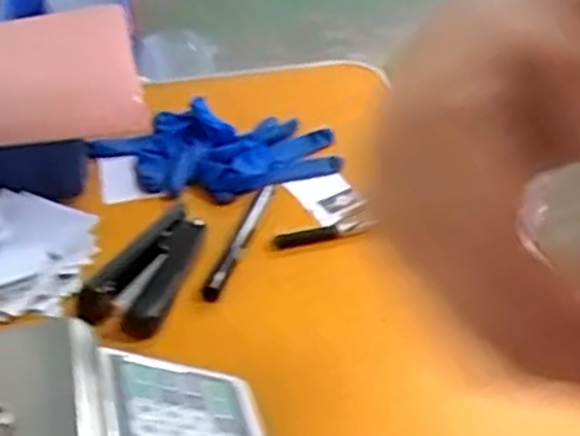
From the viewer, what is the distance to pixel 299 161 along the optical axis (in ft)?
2.392

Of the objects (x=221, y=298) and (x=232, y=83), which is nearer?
(x=221, y=298)

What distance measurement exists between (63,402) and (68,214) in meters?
0.296

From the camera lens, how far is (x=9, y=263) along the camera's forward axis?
1.927ft

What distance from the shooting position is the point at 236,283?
0.600 metres

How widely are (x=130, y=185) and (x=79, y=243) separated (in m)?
0.085

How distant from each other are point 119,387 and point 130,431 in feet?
0.095

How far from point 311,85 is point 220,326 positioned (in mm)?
462

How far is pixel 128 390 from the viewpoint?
1.361ft

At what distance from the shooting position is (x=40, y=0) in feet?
6.906

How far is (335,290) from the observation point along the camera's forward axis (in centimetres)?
60.1

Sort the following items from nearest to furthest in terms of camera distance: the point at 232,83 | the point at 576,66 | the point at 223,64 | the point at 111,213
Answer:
the point at 576,66, the point at 111,213, the point at 232,83, the point at 223,64

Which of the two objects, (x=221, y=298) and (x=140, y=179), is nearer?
(x=221, y=298)

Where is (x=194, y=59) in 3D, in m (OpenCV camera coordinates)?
(-0.240, -0.395, 1.929)

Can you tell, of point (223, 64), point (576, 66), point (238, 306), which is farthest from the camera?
point (223, 64)

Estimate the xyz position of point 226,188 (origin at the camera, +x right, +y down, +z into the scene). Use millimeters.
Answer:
(-57, -27, 692)

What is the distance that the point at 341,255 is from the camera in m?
0.628

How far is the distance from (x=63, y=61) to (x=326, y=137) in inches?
11.75

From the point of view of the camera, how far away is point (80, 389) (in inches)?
15.12

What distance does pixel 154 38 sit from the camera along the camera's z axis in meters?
1.776

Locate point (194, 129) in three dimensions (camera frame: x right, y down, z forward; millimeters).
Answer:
(-93, -86, 748)

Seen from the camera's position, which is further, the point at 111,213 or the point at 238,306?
the point at 111,213

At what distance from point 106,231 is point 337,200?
0.204 m
